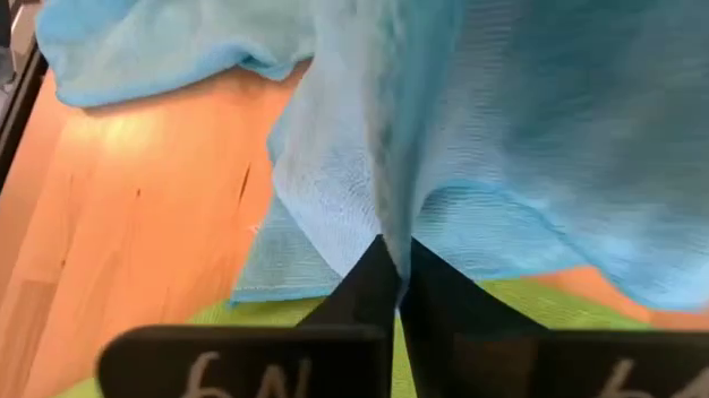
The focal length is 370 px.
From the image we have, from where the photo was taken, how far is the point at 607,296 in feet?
0.633

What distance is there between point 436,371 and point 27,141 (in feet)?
1.348

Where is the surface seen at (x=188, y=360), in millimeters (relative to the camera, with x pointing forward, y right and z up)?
(34, -15, -15)

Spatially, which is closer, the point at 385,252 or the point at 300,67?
the point at 385,252

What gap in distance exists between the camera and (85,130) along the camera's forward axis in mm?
314

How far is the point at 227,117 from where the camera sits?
0.286 metres

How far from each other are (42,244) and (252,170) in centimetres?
18.3

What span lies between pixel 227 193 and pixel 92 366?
14.6cm

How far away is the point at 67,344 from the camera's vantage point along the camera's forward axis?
0.833ft

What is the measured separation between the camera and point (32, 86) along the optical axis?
1.134ft

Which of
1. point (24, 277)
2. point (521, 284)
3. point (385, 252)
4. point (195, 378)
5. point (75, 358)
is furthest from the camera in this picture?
point (24, 277)

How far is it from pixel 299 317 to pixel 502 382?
180mm

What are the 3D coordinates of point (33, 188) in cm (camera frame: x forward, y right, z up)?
(30.7, -27.2, 0.9)

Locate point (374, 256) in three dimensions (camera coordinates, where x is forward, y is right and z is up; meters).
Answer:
(0.094, 0.005, -0.014)

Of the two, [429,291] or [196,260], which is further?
[196,260]

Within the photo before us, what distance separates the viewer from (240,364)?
0.034 meters

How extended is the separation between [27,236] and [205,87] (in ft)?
0.613

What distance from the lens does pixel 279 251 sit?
0.714 ft

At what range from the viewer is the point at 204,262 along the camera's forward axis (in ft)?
0.824

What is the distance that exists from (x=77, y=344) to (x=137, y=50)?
24.0 cm

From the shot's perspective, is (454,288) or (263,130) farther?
(263,130)

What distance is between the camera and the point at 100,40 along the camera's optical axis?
0.330m

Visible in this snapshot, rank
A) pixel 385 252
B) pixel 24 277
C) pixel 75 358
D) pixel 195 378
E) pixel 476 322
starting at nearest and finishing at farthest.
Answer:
pixel 195 378 < pixel 476 322 < pixel 385 252 < pixel 75 358 < pixel 24 277
